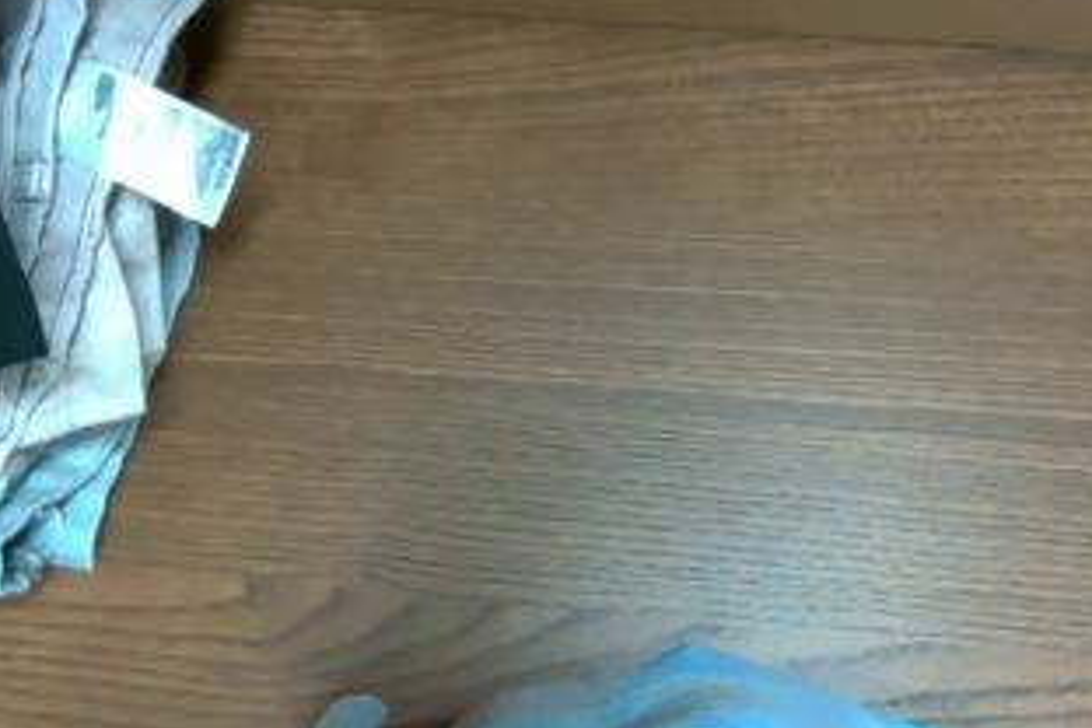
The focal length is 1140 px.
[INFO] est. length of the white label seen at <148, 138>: 6.6 cm.
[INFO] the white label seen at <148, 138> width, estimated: 3.5 cm.
